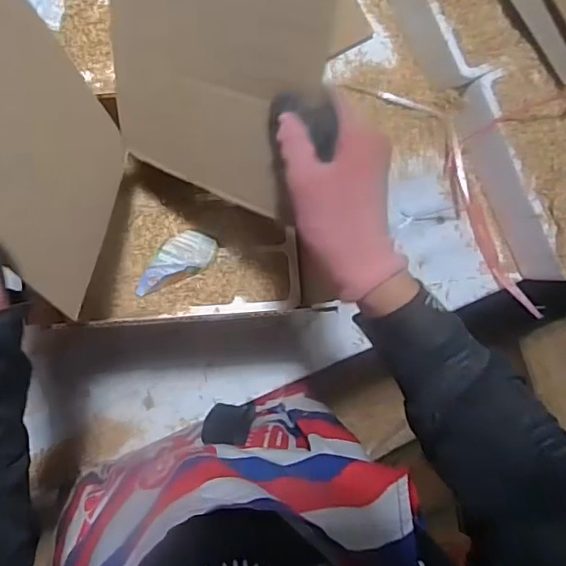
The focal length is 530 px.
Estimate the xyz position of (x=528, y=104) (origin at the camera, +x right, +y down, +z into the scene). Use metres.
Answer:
(0.247, -0.191, 0.619)

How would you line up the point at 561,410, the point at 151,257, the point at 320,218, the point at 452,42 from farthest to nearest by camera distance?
the point at 561,410
the point at 452,42
the point at 151,257
the point at 320,218

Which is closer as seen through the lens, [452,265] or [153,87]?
[153,87]

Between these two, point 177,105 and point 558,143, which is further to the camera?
point 558,143

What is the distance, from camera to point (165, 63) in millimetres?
371

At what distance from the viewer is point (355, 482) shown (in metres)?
0.350

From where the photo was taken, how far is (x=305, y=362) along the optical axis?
0.647 m

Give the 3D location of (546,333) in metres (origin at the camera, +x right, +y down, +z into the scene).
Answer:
(0.538, 0.104, 1.283)

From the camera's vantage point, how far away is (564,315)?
1334 mm

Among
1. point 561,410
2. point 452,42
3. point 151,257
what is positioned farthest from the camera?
point 561,410

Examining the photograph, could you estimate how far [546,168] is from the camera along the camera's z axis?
632mm

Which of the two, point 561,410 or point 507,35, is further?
point 561,410

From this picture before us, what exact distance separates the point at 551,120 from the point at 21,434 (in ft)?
1.968

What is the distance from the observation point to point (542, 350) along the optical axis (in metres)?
1.290

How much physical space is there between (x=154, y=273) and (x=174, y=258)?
24 millimetres

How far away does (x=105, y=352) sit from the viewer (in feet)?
1.905

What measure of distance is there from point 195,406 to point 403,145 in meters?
0.394

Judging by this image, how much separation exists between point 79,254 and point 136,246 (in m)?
0.134

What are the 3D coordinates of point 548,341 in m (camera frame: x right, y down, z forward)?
(0.543, 0.122, 1.286)

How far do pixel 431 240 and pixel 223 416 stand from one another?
1.092 ft

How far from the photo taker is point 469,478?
37.9cm

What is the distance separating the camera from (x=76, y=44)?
0.566 metres

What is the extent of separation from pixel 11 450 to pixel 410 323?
26.3cm
